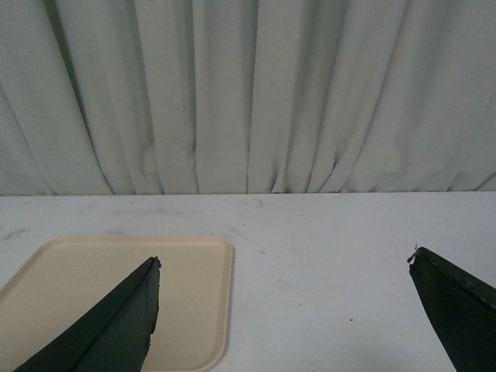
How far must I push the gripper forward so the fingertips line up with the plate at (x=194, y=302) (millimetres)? About 200 millimetres
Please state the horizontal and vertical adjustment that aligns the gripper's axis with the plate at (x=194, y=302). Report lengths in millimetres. Left 80 millimetres and down 261 millimetres
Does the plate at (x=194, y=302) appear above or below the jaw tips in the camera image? Below
